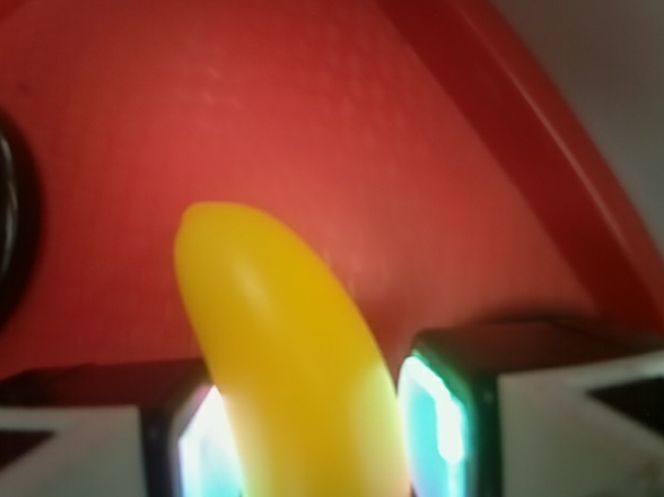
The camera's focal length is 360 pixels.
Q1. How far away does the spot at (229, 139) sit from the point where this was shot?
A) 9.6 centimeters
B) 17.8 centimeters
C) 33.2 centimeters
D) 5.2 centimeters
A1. A

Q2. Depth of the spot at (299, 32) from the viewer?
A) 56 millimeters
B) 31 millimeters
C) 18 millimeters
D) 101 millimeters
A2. D

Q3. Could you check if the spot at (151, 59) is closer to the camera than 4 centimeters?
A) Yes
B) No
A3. B

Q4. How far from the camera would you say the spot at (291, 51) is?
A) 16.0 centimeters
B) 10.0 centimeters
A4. B

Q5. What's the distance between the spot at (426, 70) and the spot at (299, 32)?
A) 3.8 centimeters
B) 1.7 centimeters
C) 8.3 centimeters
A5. A

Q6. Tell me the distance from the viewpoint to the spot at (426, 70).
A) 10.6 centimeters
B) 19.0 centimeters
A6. A

